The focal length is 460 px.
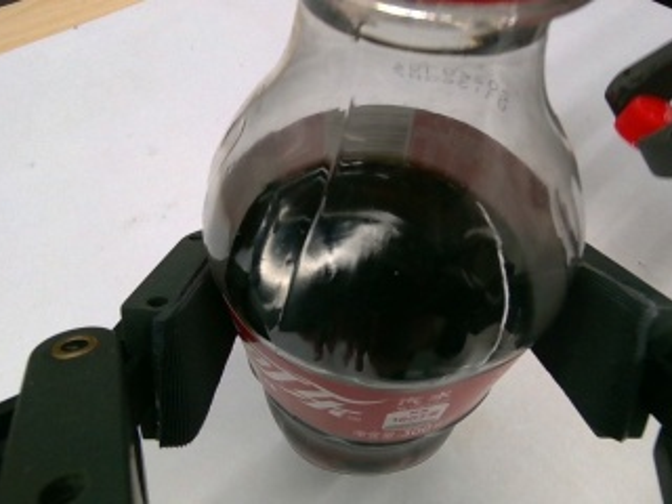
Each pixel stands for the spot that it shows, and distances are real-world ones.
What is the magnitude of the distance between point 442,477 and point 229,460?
3.23 inches

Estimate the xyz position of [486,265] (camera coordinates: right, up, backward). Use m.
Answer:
(0.022, -0.002, -0.066)

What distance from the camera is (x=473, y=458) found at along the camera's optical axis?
0.588 ft

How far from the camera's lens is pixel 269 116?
2.74 inches

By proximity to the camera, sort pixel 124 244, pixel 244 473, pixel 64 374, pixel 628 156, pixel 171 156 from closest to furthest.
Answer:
pixel 64 374 → pixel 244 473 → pixel 124 244 → pixel 171 156 → pixel 628 156

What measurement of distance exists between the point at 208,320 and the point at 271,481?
0.113 metres

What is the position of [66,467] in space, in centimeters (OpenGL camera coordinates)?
(-2.9, -2.3, -4.8)

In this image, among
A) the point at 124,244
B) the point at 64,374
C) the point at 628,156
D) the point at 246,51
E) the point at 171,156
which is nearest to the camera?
the point at 64,374

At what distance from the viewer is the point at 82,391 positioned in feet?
0.196

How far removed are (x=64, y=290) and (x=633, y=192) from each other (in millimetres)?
308

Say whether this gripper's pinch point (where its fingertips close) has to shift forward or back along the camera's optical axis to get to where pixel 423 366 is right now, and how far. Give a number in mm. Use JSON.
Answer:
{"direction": "back", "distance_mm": 46}

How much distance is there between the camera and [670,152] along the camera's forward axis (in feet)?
0.529

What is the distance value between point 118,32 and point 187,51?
5.4cm

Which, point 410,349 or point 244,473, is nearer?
point 410,349

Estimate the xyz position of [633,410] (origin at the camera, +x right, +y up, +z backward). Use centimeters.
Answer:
(5.1, -2.7, -7.6)

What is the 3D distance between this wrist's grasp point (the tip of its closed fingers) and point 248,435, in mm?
104

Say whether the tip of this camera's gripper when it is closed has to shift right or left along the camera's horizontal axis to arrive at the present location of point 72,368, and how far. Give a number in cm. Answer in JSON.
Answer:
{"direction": "left", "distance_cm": 4.8}

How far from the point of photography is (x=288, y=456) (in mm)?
177

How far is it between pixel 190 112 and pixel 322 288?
9.72 inches

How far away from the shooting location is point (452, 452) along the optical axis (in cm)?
18.0

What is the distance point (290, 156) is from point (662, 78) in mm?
187

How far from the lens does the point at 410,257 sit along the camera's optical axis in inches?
2.54

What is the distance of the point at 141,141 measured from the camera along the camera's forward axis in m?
0.263

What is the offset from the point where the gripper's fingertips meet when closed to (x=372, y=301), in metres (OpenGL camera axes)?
(-0.007, 0.000, 0.048)

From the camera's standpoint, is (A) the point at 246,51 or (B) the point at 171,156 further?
(A) the point at 246,51

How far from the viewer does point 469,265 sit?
0.066 metres

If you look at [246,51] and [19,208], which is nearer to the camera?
[19,208]
